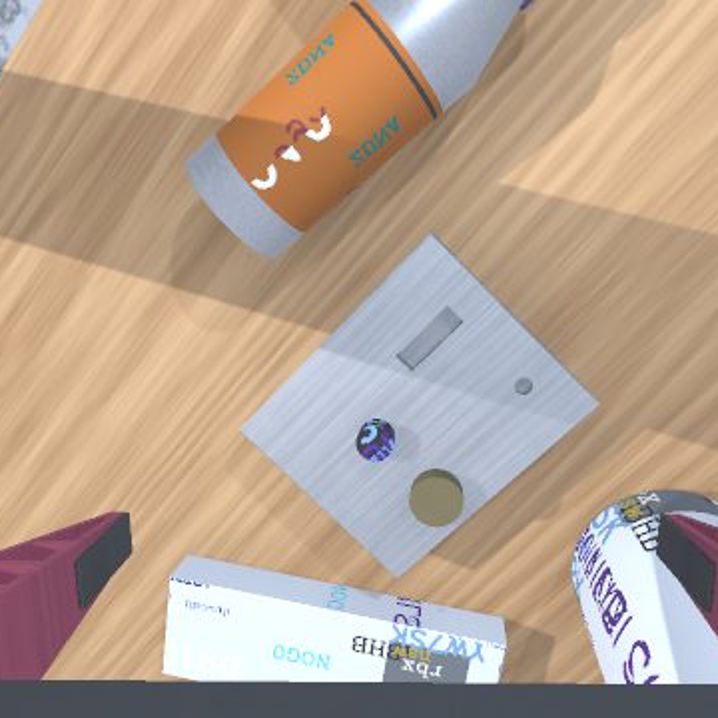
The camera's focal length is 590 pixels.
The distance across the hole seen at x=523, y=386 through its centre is 0.006 m.
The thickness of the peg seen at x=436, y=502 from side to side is 0.020 m.
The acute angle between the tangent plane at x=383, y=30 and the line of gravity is 81°.
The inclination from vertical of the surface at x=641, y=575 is 0°.
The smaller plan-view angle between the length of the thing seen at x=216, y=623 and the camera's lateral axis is 8°.
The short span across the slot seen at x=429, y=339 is 0.008 m.
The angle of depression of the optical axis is 75°.
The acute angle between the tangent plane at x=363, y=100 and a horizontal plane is 20°.
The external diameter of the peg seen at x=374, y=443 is 0.014 m.
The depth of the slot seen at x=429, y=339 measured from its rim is 0.006 m.
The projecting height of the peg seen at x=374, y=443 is 0.008 m.
